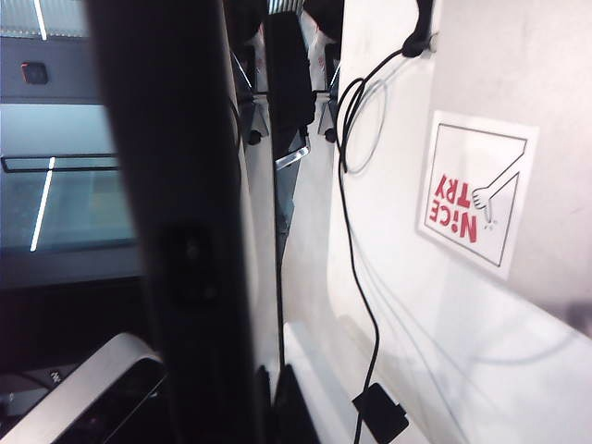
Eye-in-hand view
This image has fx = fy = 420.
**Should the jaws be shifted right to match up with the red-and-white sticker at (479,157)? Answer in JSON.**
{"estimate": true}

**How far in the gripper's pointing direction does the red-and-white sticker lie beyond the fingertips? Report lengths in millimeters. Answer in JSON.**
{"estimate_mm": 184}

